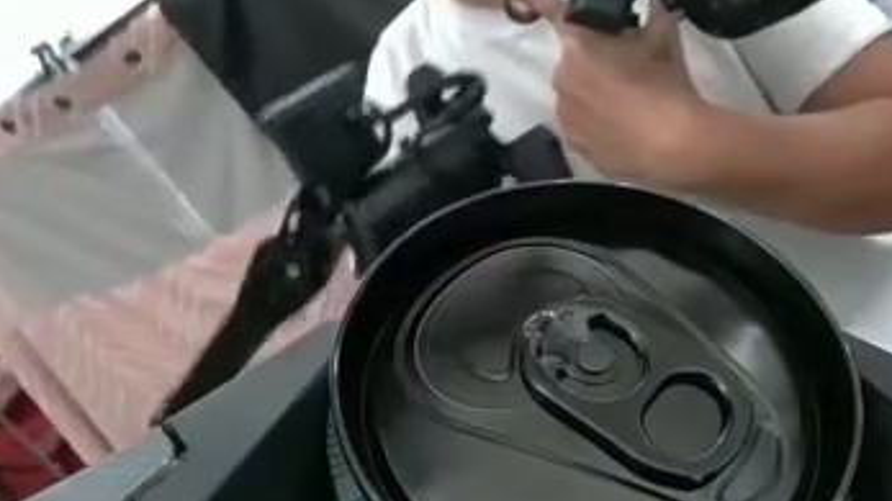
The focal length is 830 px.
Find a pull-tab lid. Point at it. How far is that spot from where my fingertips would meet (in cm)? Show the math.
Where the fingertips would meet: at (576, 362), depth ≈ 11.0 cm
Pull-tab lid: at (584, 425), depth ≈ 8.5 cm
Forward = object depth - fingertip depth = 8.5 - 11.0 = -2.5 cm
Right of the fingertips ≈ -0.1 cm
Down from the fingertips ≈ 0.2 cm
Total distance = √(forward² + right² + down²) = √((-2.5)² + (-0.1)² + 0.2²) = 2.5 cm
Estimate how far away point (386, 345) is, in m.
0.09
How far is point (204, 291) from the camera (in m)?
1.61
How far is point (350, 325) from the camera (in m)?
0.09
